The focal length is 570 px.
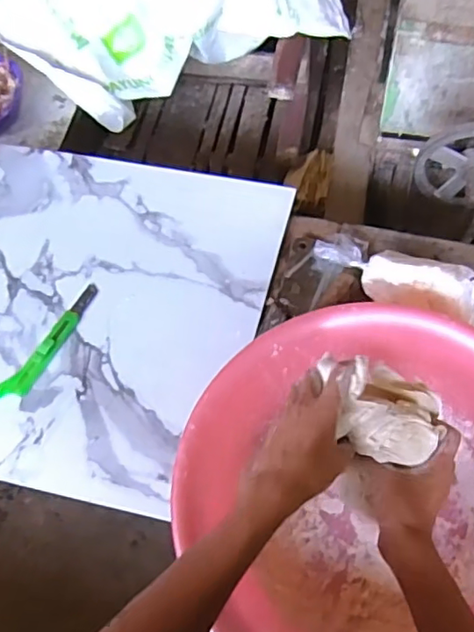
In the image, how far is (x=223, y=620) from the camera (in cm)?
52.1

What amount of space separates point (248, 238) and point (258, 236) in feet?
0.05

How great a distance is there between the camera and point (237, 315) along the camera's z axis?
0.77m

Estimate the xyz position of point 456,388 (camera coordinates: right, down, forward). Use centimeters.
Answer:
(26.1, 8.6, 64.9)

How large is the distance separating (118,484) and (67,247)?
0.36 m

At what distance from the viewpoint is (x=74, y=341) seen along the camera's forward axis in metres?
0.78

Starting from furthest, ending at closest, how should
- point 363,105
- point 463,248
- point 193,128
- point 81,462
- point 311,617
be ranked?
point 193,128 > point 363,105 > point 463,248 > point 81,462 > point 311,617

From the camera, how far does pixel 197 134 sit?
1462 millimetres

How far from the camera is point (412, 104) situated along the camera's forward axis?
3.432 ft

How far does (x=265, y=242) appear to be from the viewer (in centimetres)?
81.9

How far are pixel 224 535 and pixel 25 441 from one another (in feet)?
1.24

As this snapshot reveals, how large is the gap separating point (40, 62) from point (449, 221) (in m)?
0.92

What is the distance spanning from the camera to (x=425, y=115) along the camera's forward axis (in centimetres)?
106.2

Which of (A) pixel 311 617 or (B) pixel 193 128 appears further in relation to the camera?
(B) pixel 193 128

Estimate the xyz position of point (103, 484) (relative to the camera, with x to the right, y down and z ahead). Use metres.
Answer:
(-0.159, 0.203, 0.682)

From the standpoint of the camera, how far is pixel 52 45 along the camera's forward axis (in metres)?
1.27

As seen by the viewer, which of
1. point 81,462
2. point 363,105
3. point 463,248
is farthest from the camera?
point 363,105

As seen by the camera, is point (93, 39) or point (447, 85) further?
point (93, 39)

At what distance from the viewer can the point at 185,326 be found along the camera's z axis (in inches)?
30.18

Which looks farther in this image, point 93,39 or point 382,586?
point 93,39

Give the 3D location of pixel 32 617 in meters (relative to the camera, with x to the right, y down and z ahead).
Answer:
(-0.524, 0.780, 1.455)

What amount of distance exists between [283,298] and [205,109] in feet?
2.89

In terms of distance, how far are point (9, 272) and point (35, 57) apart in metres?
0.65
